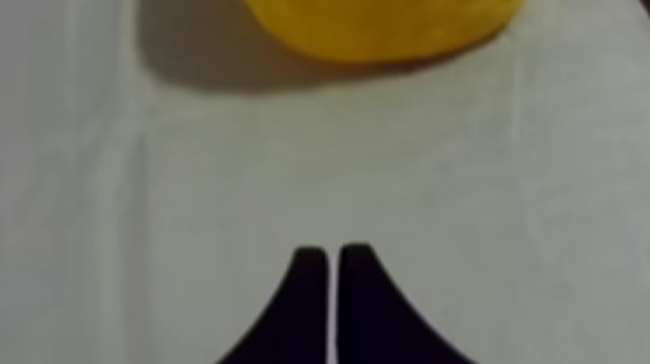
Operator: Between the surface at (6,160) and the surface at (259,91), what's the distance? Answer in m. Format: JSON
Robot: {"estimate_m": 0.138}
Operator: How far is the surface at (214,79) from where the picture was taken? Answer in m. Format: JSON
Robot: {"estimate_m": 0.337}
Operator: If I'm looking through this camera, how far away is the surface at (560,65)? Answer in m. Format: JSON
Robot: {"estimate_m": 0.319}
Operator: Depth estimate for the surface at (507,139), please. Answer in m. Format: JSON
Robot: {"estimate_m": 0.301}
Operator: I need the actual distance from the surface at (560,65) to the surface at (509,314), not the on-screen one. Answer in m. Format: JSON
Robot: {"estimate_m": 0.133}
Operator: What is the distance between the camera and the surface at (6,160)? Answer in m. Format: JSON
Robot: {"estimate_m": 0.325}
Operator: Give me the range from the camera to the surface at (259,91). Answer in m. Format: JSON
Robot: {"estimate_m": 0.329}
